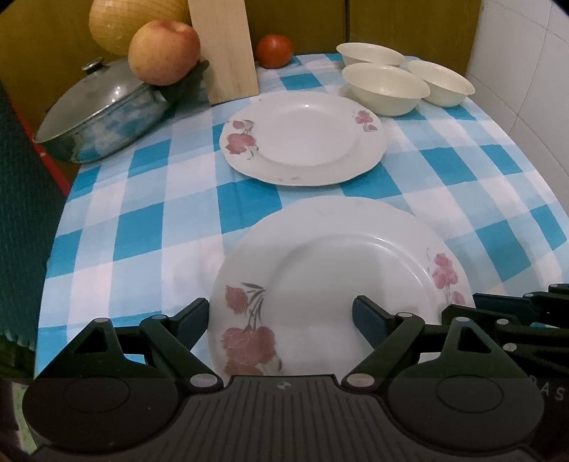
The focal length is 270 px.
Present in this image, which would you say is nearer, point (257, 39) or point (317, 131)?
point (317, 131)

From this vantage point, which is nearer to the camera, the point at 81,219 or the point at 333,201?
the point at 333,201

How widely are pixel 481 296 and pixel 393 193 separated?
0.12 meters

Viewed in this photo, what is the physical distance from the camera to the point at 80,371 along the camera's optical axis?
0.05 meters

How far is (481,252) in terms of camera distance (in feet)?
0.62

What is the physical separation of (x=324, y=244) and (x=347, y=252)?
0.056ft

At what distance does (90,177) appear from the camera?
0.28 m

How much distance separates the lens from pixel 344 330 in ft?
0.50

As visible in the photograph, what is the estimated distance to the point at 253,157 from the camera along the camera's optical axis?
0.24 metres

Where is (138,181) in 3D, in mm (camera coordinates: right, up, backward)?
(-164, 68, -264)

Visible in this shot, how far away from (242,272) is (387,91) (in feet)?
1.06

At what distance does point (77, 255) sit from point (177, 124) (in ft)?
0.70

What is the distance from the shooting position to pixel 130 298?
0.627ft

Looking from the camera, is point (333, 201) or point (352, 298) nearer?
point (352, 298)

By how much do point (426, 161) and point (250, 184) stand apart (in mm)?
190

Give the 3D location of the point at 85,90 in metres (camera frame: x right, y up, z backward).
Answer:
(-0.313, 0.238, -0.279)

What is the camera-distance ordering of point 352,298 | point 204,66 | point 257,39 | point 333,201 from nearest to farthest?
point 352,298
point 333,201
point 204,66
point 257,39

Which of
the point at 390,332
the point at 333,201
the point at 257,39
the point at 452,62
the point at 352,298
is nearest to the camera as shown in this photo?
the point at 390,332

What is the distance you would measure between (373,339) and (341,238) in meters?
0.08

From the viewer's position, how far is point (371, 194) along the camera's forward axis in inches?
9.03

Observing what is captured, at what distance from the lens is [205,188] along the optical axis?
24.7 cm

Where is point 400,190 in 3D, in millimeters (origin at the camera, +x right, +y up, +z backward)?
(110, 49, -231)

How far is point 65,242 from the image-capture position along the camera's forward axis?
0.751ft
